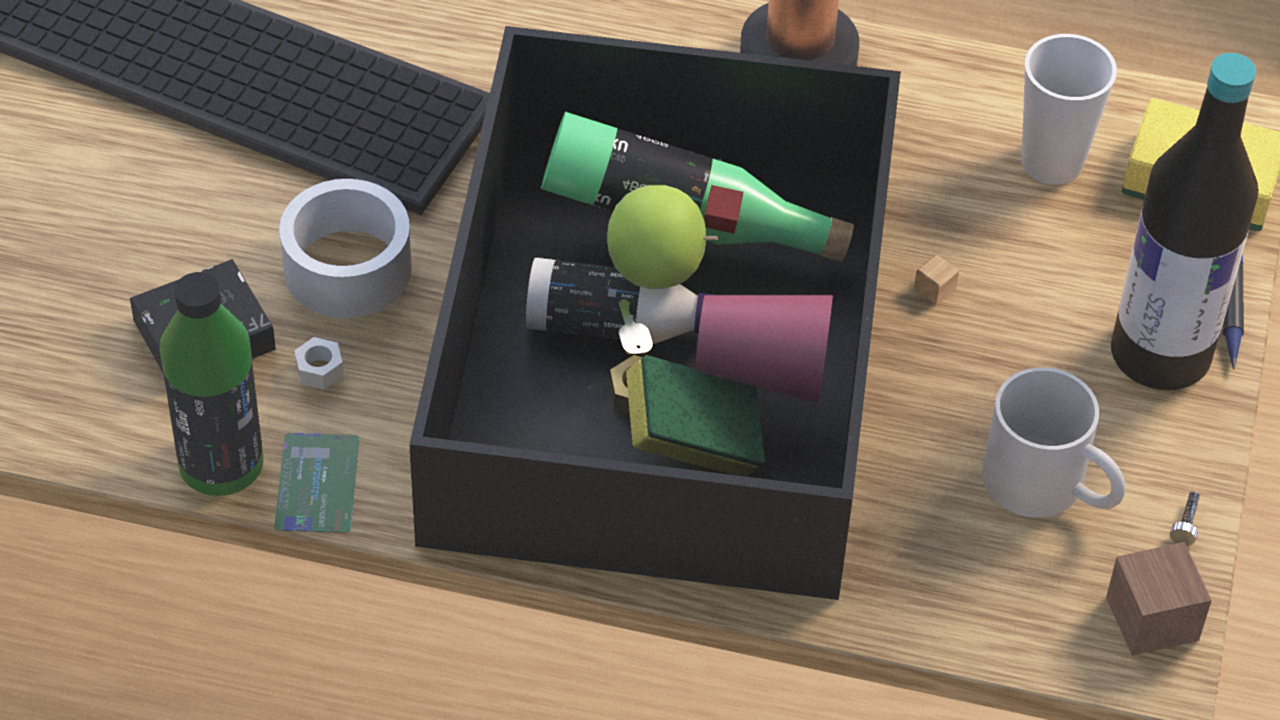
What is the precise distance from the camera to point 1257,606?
304.0 cm

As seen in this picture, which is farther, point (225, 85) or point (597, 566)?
point (225, 85)

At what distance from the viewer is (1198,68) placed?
11.508ft

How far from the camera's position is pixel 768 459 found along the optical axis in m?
2.178

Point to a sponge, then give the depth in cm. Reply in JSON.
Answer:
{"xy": [694, 417], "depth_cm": 213.1}

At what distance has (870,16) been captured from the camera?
3.547 meters

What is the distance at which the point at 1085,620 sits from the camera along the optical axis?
2102 mm

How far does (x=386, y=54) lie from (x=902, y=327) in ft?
1.566

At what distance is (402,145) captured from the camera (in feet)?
7.693

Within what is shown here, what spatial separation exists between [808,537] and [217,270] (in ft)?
1.655

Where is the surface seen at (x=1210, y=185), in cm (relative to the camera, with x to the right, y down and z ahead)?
(39.1, -12.0, 207.1)

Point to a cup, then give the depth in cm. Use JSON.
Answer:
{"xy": [1063, 104], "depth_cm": 227.1}

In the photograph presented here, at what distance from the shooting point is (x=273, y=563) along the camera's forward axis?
3.042 meters

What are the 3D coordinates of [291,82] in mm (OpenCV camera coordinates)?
(-275, -219, 2383)

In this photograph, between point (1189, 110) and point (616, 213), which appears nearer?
point (616, 213)

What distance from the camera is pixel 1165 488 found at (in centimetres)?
217.5

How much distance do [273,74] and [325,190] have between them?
0.162m

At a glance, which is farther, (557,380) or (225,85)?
(225,85)

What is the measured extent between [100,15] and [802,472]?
2.299 ft
